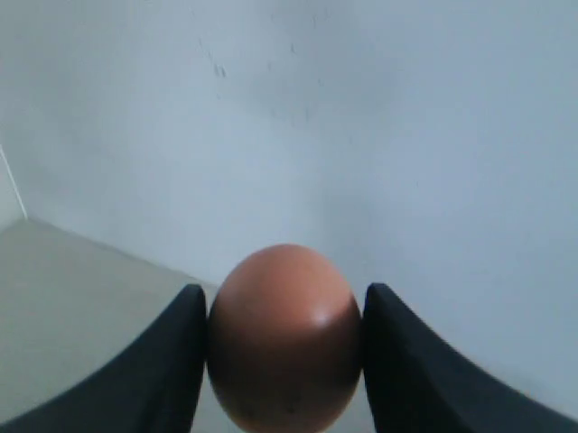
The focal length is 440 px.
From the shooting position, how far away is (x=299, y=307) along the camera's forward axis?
0.100 metres

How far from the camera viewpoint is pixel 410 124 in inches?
16.27

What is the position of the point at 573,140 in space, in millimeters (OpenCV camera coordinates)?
(226, -46, 356)

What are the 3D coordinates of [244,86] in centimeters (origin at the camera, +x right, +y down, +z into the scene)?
(-4.6, -12.0, 47.6)

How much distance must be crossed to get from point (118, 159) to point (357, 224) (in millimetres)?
358

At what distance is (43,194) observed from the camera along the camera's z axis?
0.787 meters

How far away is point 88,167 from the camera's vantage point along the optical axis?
0.682 meters

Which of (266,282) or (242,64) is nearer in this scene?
(266,282)

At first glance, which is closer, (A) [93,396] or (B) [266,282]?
(A) [93,396]

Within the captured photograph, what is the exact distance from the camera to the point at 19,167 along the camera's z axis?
78.3cm

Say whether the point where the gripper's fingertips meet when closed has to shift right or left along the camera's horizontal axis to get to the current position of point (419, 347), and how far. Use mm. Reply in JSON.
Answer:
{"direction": "right", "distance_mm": 26}

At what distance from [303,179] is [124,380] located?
1.420ft

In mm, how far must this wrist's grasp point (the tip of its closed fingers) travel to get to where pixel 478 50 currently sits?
318

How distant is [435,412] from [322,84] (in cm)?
39.0

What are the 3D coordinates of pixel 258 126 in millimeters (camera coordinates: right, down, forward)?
(-32, -80, 494)

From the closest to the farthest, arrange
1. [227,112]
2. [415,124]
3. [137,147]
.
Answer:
[415,124] → [227,112] → [137,147]

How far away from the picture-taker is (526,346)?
0.473 m

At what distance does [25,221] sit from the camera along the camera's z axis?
0.871 meters

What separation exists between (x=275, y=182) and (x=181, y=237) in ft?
0.698

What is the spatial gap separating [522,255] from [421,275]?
0.107 m

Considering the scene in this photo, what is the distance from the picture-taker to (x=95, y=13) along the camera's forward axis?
524 millimetres

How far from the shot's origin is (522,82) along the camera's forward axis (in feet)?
1.158

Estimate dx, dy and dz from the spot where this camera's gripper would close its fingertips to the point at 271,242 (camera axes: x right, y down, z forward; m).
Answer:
(-0.020, 0.024, 0.450)

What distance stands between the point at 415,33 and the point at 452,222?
18.5 centimetres

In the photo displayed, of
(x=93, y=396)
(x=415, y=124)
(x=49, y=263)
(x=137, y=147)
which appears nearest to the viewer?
(x=93, y=396)

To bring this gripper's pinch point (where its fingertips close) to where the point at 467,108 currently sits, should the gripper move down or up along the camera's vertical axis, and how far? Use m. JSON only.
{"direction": "up", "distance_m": 0.109}
